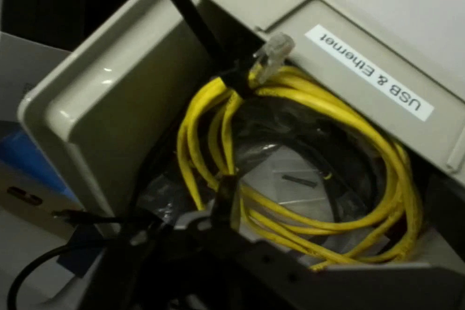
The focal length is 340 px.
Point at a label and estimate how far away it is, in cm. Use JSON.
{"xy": [371, 72], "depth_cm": 16.3}
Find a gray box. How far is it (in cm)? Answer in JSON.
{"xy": [428, 140], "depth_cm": 15.7}
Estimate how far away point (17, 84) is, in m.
0.258
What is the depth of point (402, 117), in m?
0.158
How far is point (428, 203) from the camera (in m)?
0.162
